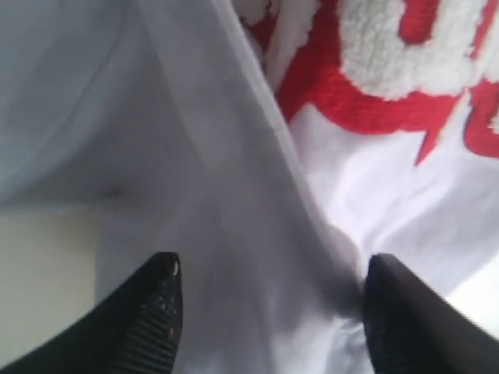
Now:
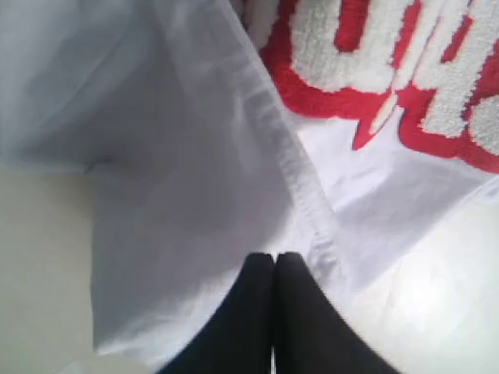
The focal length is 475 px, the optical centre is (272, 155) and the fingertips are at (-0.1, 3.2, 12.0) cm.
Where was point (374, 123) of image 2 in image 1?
[442, 132]
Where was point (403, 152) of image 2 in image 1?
[470, 159]
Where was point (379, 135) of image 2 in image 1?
[442, 142]
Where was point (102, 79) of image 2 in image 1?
[97, 102]
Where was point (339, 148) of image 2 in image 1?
[399, 167]
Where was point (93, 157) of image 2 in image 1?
[97, 192]
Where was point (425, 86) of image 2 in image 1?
[498, 77]
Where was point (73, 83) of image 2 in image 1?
[60, 107]
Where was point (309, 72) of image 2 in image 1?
[365, 76]
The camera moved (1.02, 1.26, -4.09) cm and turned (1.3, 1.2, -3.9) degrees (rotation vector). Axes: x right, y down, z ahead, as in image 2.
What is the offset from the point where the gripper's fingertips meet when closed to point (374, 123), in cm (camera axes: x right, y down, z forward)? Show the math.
Same point in image 1: (442, 132)
Lens distortion: small
Without the rotation = (442, 132) rotated by (-1.3, -1.2, 3.9) degrees = (432, 154)
Disparity in x = 432 - 374 = 58 px
Pixels from centre = 432 - 272 = 160 px
Depth = (focal length · move right - pixels from centre · move ahead) / disparity = (475 · 1.02 - 160 · (-4.09)) / 58 = (484.5 - (-654.4)) / 58 = 1138.9 / 58 = 19.6 cm
Right of the camera = (x - centre x) · depth / focal length = (374 - 272) · 19.6 / 475 = 4.2 cm
Down from the camera = (y - centre y) · depth / focal length = (123 - 155) · 19.6 / 475 = -1.3 cm
Offset = (right, down, depth) - fingertips = (4.2, -1.3, 19.6) - (-0.1, 3.2, 12.0) = (4.3, -4.5, 7.6) cm
If I closed now, would that point be between the fingertips? no
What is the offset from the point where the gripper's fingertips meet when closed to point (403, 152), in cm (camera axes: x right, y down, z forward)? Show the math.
Same point in image 1: (470, 159)
Lens distortion: small
Without the rotation = (470, 159) rotated by (-1.3, -1.2, 3.9) degrees = (457, 183)
Disparity in x = 457 - 403 = 54 px
Pixels from centre = 457 - 272 = 185 px
Depth = (focal length · move right - pixels from centre · move ahead) / disparity = (475 · 1.02 - 185 · (-4.09)) / 54 = (484.5 - (-756.65)) / 54 = 1241.15 / 54 = 23.0 cm
Right of the camera = (x - centre x) · depth / focal length = (403 - 272) · 23.0 / 475 = 6.3 cm
Down from the camera = (y - centre y) · depth / focal length = (152 - 155) · 23.0 / 475 = -0.1 cm
Offset = (right, down, depth) - fingertips = (6.3, -0.1, 23.0) - (-0.1, 3.2, 12.0) = (6.4, -3.3, 11.0) cm
If I closed now, would that point be between the fingertips? no
